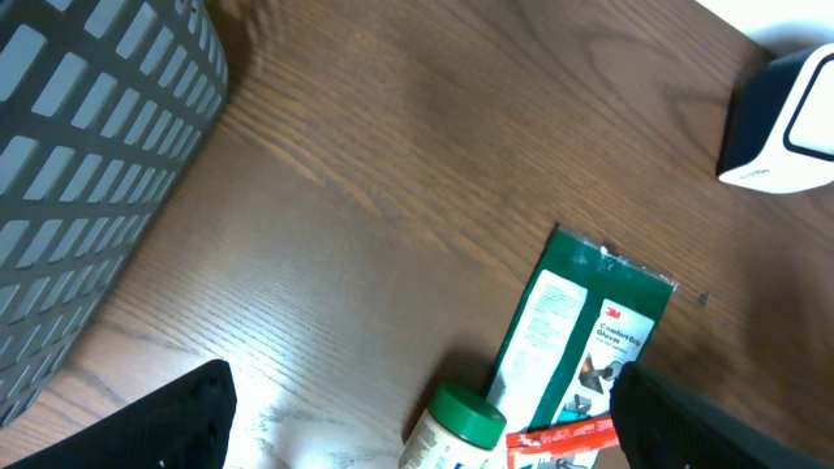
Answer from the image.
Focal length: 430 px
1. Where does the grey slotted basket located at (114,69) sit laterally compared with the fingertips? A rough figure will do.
0.14 meters left to line up with the grey slotted basket.
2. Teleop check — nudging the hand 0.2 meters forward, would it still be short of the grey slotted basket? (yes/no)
No.
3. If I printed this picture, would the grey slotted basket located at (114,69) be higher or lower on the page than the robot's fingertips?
The grey slotted basket located at (114,69) is higher in the picture.
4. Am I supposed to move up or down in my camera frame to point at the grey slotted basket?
Up, in the image.
